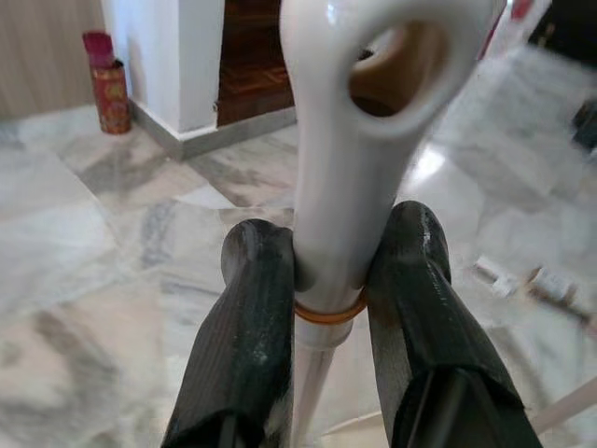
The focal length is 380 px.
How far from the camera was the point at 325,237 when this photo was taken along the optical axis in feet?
0.258

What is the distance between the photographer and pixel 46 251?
939 millimetres

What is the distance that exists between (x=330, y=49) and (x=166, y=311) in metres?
0.914

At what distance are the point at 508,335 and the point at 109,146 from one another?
1366 mm

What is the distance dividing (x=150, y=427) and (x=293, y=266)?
33.08 inches

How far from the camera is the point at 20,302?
851mm

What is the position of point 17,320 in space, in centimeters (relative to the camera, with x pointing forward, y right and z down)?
(83.0, -62.5, 21.5)

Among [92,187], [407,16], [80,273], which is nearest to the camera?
[407,16]

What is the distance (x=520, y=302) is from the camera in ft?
3.818

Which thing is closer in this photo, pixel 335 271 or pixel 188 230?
pixel 335 271

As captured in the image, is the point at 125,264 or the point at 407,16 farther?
the point at 125,264

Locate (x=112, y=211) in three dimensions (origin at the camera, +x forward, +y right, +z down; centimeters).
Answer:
(106.4, -53.2, -3.3)

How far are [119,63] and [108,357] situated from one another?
2.947 feet

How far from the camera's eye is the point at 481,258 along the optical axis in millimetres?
1220

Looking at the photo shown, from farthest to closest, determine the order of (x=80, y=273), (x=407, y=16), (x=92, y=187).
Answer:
(x=92, y=187) > (x=80, y=273) > (x=407, y=16)

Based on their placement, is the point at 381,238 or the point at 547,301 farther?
the point at 547,301

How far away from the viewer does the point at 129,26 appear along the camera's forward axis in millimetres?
1155

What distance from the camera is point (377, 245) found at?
8.5cm

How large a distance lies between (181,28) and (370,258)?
1.101m

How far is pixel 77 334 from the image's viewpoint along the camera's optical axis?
834mm

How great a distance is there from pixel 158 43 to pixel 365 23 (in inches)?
47.13

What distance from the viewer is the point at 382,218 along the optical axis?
0.262ft

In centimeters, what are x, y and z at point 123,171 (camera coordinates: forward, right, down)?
(118.8, -55.9, -16.3)
